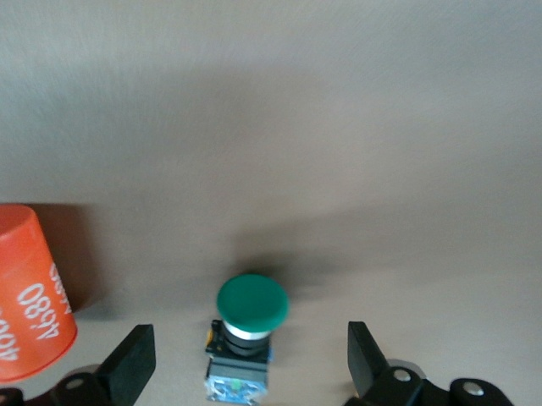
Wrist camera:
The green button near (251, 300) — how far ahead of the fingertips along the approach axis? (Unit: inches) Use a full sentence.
The along-axis distance from the fingertips to the green button near (251, 300) works out to 0.5 in.
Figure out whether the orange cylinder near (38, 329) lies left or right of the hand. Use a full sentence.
In the photo, the orange cylinder near (38, 329) is found to the left of the gripper.
